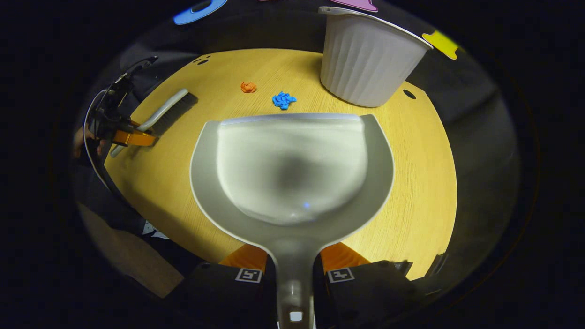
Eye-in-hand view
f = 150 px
The picture puts the white ribbed garbage bin located at [368, 64] at a depth of 17.2 centimetres.
The picture puts the grey dustpan located at [291, 168] at a depth of 16.7 centimetres.
The picture puts the spot at pixel [278, 157] at a depth of 17.1 centimetres.
The picture puts the spot at pixel [332, 183] at a depth of 15.9 centimetres.
The picture puts the orange paper scrap located at [248, 86] at a depth of 29.1 centimetres.
The picture puts the blue scrap located at [283, 99] at a depth of 27.0 centimetres.
Looking through the camera, the spot at pixel [408, 133] is about 26.1 centimetres away.
